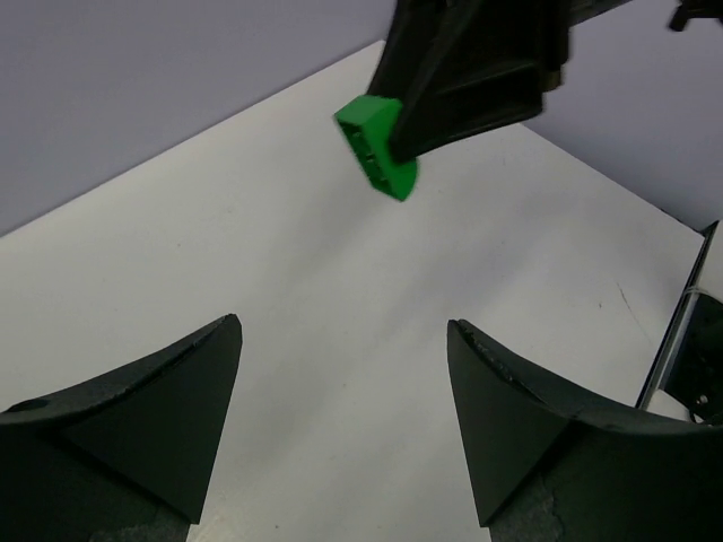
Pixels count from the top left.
Find the real distance, not the image one, between point x=92, y=38 and point x=45, y=321. I need it in cm. A rough figure will do.
Answer:
30 centimetres
From where this photo was taken, how far away is point x=277, y=387? I need it in cm. A rough figure will do.
Answer:
47 centimetres
So how far away from us is point x=367, y=264 in this picture? I need it in cm. A rough figure will do.
Answer:
58 centimetres
